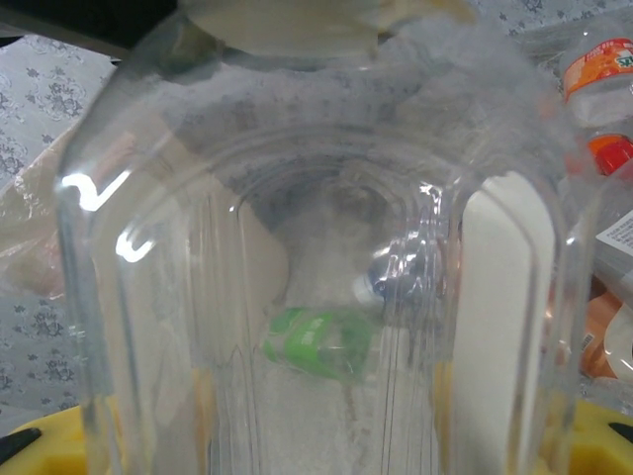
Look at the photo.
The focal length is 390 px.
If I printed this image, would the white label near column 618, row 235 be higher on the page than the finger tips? Yes.
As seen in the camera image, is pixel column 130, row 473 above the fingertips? No.
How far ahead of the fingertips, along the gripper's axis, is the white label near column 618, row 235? In the pointing direction, the distance still to close between the jaws and the white label near column 618, row 235 is 0.123m.
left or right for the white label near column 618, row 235 For alignment with the white label near column 618, row 235, the direction of travel is right.
